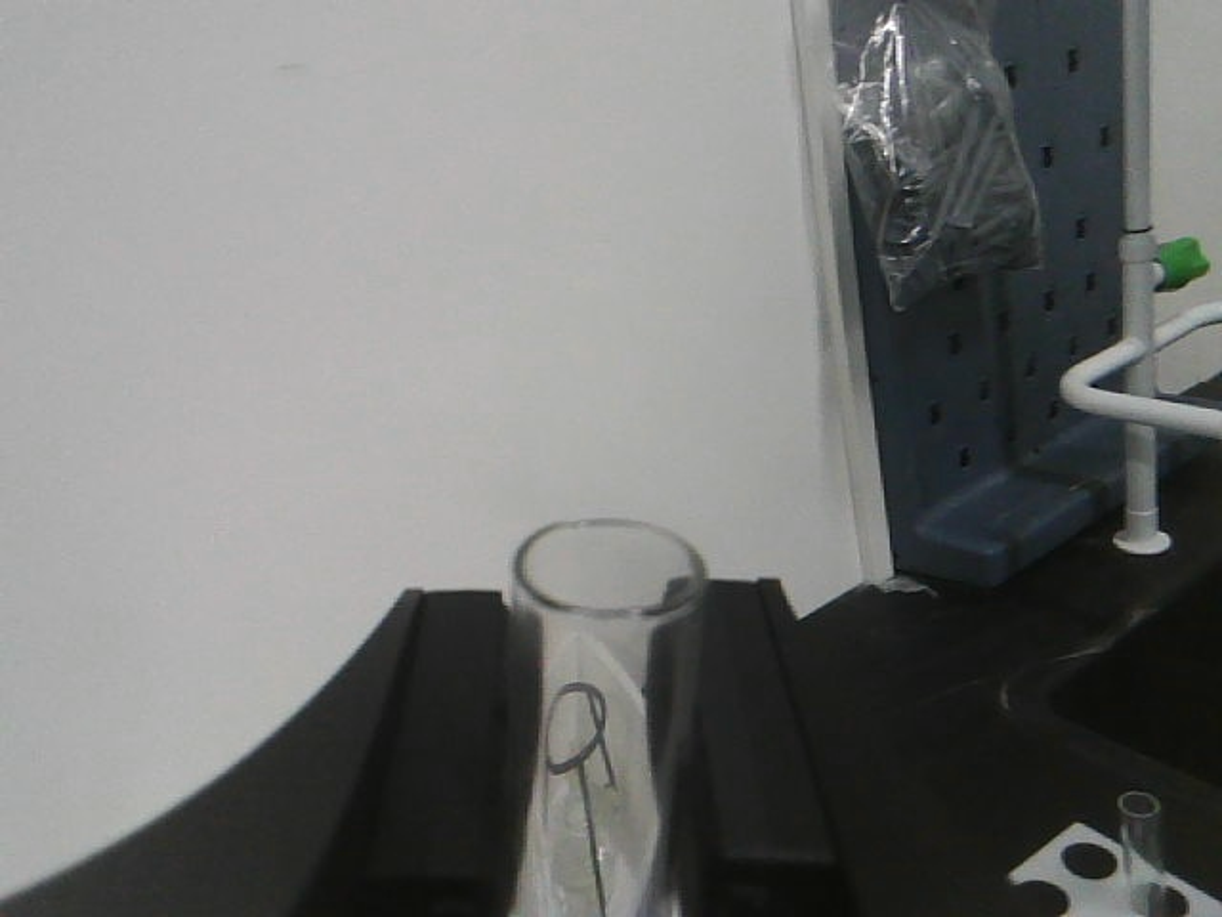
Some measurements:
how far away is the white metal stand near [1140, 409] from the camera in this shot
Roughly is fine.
69 centimetres

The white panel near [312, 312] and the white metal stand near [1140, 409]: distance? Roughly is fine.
58 centimetres

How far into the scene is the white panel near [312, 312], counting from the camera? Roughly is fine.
58 centimetres

